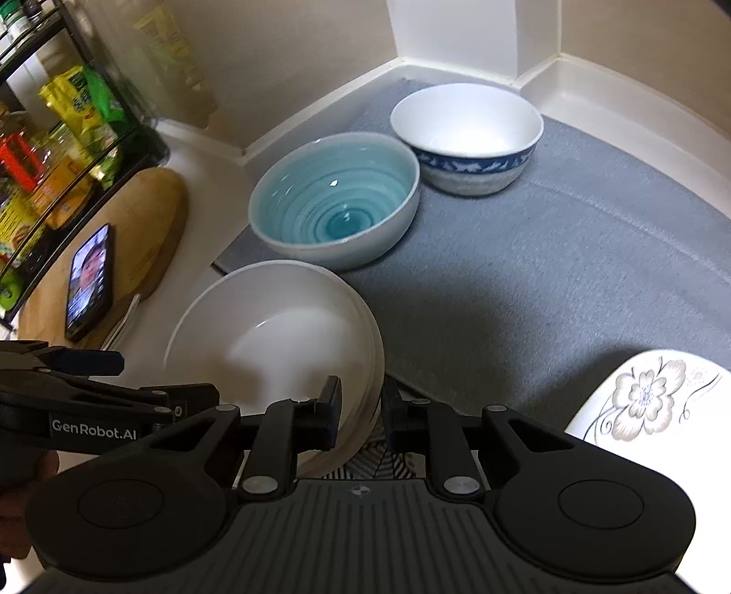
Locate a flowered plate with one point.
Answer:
(654, 398)

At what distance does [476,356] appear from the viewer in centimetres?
20.9

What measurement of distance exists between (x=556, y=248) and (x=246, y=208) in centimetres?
29.2

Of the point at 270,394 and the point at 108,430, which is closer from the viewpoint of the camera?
the point at 108,430

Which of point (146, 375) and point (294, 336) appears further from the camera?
point (146, 375)

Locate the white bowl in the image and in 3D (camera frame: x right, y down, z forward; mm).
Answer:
[279,329], at (-41, 15, 182)

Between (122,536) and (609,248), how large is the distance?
31.7cm

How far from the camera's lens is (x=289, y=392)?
0.173 m

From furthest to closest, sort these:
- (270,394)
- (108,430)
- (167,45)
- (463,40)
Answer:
(463,40), (167,45), (270,394), (108,430)

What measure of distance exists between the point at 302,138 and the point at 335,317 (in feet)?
0.713

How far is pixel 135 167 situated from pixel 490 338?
0.546 metres

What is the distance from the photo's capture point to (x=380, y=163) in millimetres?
249

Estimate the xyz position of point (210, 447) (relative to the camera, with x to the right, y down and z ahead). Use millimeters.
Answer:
(-32, 32, 66)

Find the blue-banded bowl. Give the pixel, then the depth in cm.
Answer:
[471,137], 27.1 cm

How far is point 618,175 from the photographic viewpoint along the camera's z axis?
0.250 m

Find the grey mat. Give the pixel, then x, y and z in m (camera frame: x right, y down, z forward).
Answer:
[571,256], at (0.168, -0.035, 0.228)

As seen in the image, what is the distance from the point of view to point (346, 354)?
0.533ft

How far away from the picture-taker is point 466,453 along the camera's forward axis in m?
0.067

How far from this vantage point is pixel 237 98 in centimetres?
24.4

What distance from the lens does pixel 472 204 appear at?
0.273 metres

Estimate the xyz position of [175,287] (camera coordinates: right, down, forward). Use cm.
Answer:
(-17.6, -1.4, 30.5)

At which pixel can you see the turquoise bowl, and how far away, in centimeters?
[336,197], 27.0 centimeters
